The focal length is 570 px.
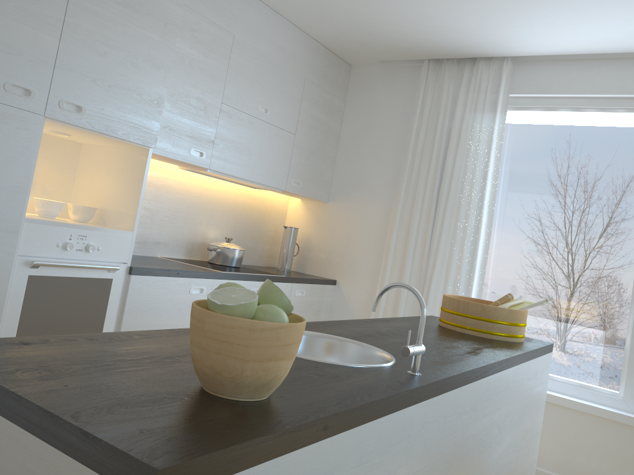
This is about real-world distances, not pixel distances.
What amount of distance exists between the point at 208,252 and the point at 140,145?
1312 millimetres

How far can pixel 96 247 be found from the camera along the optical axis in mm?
2665

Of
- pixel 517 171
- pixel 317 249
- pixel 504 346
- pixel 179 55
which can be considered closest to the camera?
pixel 504 346

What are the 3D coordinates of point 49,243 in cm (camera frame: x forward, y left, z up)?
(247, 115, -3)

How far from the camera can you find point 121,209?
2.90 m

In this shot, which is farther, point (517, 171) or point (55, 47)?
point (517, 171)

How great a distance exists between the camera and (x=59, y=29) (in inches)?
91.5

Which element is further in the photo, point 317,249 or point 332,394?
point 317,249

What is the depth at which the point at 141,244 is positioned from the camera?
3600 millimetres

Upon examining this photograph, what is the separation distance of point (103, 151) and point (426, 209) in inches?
87.5

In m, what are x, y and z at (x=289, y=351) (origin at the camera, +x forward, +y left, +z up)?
(0.97, 0.05, -0.19)

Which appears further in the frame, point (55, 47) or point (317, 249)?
point (317, 249)

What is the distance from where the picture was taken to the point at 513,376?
2074mm

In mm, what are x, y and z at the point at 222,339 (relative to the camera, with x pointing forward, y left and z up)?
(932, 153, -163)

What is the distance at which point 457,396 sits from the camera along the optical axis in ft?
5.11

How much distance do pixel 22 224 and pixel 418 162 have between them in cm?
272

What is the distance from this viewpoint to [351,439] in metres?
1.06

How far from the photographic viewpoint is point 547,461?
3597 millimetres

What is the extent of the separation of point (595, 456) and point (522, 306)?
1.47 metres

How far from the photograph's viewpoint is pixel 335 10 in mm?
3563

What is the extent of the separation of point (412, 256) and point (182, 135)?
1.85m

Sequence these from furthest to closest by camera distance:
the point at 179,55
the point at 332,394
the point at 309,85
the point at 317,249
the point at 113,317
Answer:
the point at 317,249
the point at 309,85
the point at 179,55
the point at 113,317
the point at 332,394

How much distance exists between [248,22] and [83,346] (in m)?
2.86
